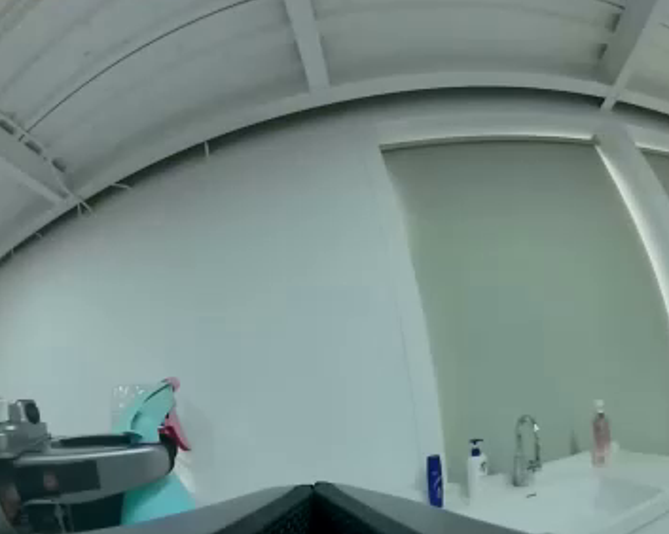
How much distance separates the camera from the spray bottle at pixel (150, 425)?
Around 0.171 m.

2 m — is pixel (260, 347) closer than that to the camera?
yes

